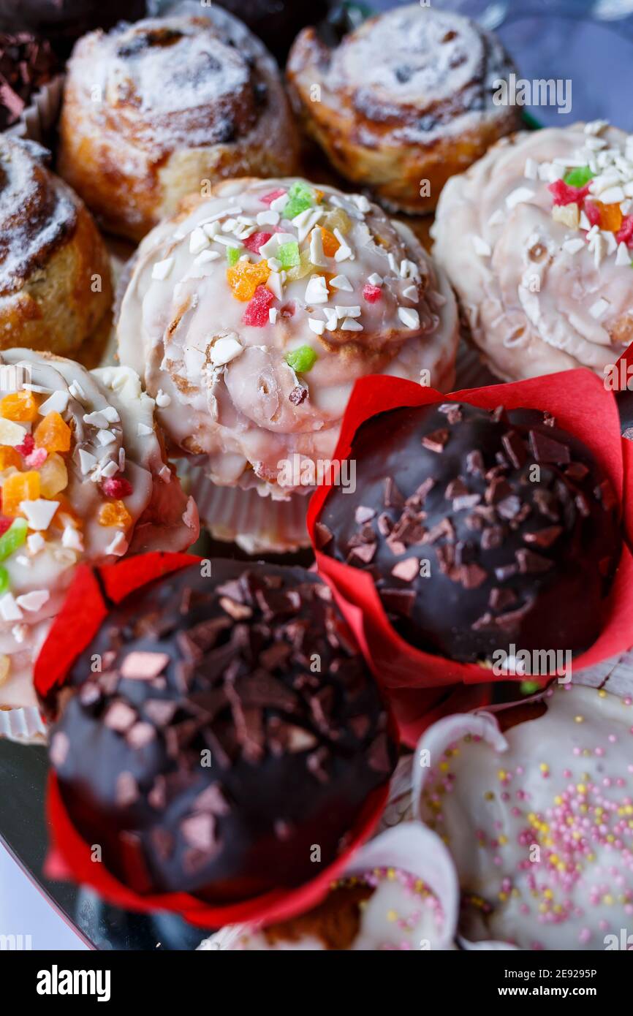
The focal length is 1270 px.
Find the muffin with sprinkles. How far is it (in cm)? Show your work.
Pixel: (279, 325)
Opposite edges: (148, 389), (422, 252)
Size in pixels = sqrt((422 - 148)^2 + (389 - 252)^2) = 306 px
Actual size: about 7.1 cm
Distance = focal length * actual size / size in pixels = 1270 * 7.1 / 306 = 29.5 cm
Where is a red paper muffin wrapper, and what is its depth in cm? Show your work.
Pixel: (65, 833)
Opposite edges: (65, 601), (239, 922)
Size in pixels = sqrt((239 - 65)^2 + (922 - 601)^2) = 365 px
Actual size: about 6.9 cm
Distance = focal length * actual size / size in pixels = 1270 * 6.9 / 365 = 24.0 cm
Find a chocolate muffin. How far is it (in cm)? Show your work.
Pixel: (221, 734)
Opposite edges: (133, 887), (313, 576)
Size in pixels = sqrt((313 - 133)^2 + (887 - 576)^2) = 359 px
Actual size: about 6.5 cm
Distance = focal length * actual size / size in pixels = 1270 * 6.5 / 359 = 23.0 cm
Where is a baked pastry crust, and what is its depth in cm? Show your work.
Pixel: (169, 116)
Opposite edges: (59, 163), (276, 71)
Size in pixels = sqrt((276 - 59)^2 + (163 - 71)^2) = 236 px
Actual size: about 6.4 cm
Distance = focal length * actual size / size in pixels = 1270 * 6.4 / 236 = 34.4 cm
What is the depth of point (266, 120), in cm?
35.0
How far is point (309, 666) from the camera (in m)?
0.237
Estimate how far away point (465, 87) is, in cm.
35.6
